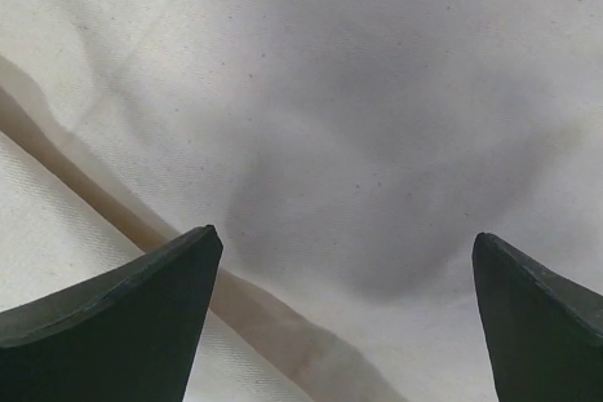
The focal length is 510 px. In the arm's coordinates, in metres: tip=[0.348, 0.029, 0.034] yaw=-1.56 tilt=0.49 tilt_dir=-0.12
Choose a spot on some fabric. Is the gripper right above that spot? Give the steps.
Fabric: pixel (358, 69)
Spot straight below the gripper: (342, 207)
Gap right in the picture ≈ 0.005 m
Gap up in the picture ≈ 0.047 m
Picture right, in the arm's axes = (cos(yaw), sin(yaw)) = (cos(-1.56), sin(-1.56)) = (0.011, -1.000)
Picture up, in the arm's axes = (-sin(yaw), cos(yaw)) = (1.000, 0.011)
Move = gap right × picture right + gap up × picture up = 0.005 × (0.011, -1.000) + 0.047 × (1.000, 0.011) = (0.047, -0.004) m
Goal = tip + move = (0.348, 0.029) + (0.047, -0.004) = (0.395, 0.025) m
Length of the move = √(0.047² + (-0.004)²) = 0.047 m
Lined up (within 0.02 m)? 0.047 ≥ 0.02, so no
